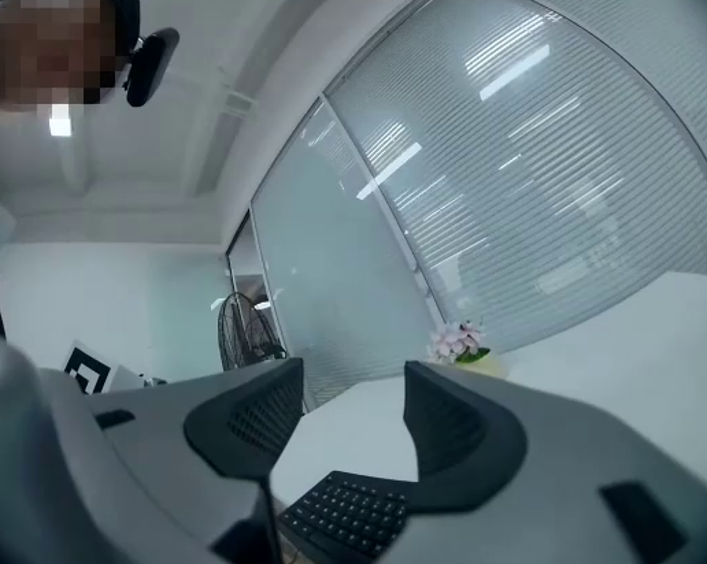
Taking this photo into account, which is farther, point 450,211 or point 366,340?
point 366,340

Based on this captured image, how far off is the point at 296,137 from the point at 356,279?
1011mm

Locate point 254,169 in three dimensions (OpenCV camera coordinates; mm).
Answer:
(-842, -942, 1487)

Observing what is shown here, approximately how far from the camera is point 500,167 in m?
0.499

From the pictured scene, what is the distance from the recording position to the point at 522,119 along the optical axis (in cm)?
41.7

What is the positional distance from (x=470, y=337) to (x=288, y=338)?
3.875 feet

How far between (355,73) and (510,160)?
929 millimetres

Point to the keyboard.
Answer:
(348, 520)

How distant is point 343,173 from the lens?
0.908 m

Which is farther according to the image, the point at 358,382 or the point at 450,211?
the point at 358,382

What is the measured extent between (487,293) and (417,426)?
62.8cm

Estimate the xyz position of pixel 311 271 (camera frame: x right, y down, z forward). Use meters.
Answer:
(-0.228, -0.055, 1.115)

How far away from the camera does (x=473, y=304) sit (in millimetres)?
613

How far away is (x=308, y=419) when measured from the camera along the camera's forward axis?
621mm

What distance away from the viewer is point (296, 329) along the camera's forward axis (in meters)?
1.262

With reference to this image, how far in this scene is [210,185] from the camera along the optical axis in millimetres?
2204

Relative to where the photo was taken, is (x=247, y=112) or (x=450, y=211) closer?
(x=450, y=211)

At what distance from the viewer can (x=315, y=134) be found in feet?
3.301
